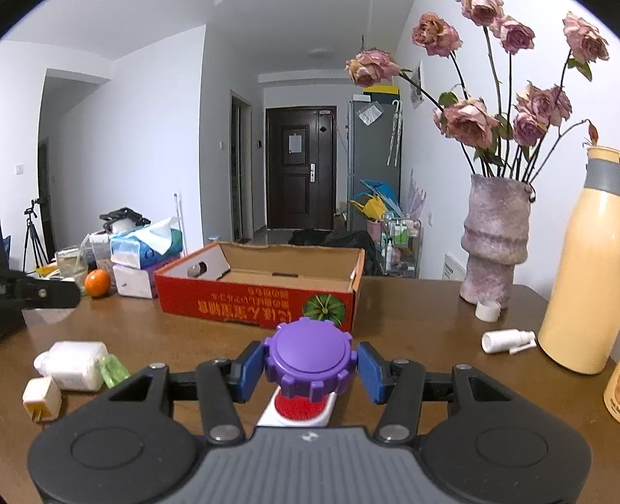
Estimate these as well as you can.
In camera coordinates, the lint brush seen at 300,407 has a depth of 0.235 m.
The purple cap seen at 309,359 lies at roughly 0.134 m from the camera.
A string stretched from the purple cap seen at 309,359 to the lint brush seen at 300,407 would measure 0.124 m.
